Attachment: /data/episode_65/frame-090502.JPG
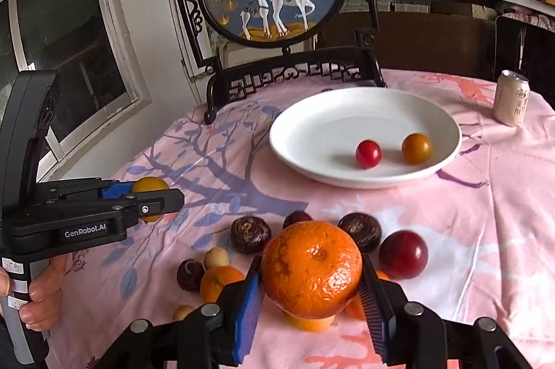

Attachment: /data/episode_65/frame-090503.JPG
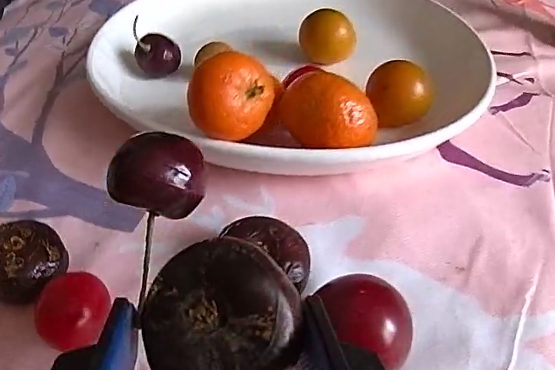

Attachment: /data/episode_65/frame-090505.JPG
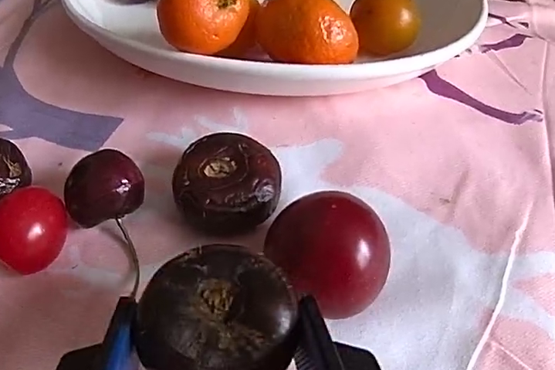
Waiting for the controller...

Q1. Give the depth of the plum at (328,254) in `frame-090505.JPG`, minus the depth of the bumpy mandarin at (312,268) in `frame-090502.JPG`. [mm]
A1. 37 millimeters

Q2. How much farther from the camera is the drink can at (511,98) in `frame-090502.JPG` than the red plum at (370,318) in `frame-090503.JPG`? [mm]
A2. 162 millimeters

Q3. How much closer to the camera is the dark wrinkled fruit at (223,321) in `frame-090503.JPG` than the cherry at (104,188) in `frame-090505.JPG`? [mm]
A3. 56 millimeters

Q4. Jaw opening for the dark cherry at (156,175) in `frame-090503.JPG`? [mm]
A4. 30 millimeters

